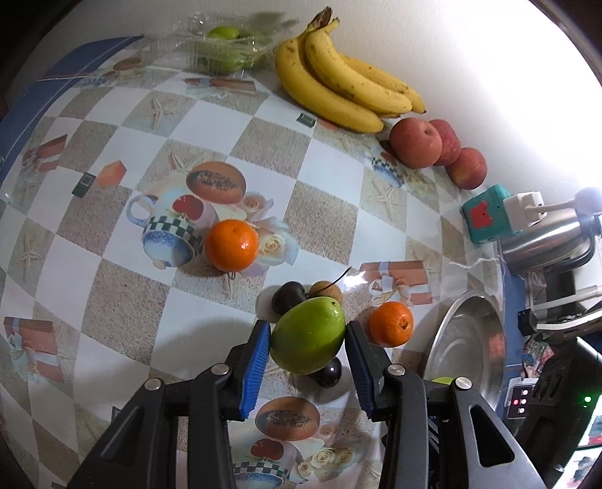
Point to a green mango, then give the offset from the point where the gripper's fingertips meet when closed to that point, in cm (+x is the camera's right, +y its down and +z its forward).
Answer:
[309,335], offset (0.2, -0.1, -2.3)

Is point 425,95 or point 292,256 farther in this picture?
point 425,95

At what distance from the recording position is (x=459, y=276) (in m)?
0.265

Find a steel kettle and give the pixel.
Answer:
(545,240)

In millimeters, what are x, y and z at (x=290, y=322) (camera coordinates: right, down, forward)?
(-7, 29, 113)

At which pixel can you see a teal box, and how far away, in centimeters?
[487, 216], 27.0 centimeters

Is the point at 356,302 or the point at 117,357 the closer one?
the point at 117,357

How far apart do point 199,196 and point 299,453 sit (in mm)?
226

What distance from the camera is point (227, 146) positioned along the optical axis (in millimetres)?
184

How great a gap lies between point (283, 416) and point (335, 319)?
10.3 cm

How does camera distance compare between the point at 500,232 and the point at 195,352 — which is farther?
the point at 500,232

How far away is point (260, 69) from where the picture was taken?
23.2cm

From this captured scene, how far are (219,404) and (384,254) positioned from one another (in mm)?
199

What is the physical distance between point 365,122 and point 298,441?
0.335 metres

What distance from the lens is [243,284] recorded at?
0.167m

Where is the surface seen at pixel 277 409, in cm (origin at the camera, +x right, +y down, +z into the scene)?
(-2.1, 11.0, 15.1)

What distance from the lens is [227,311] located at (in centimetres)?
15.7

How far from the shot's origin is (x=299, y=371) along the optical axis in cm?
11.5

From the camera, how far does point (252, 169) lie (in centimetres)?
18.8

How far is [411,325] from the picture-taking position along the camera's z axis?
0.176 meters
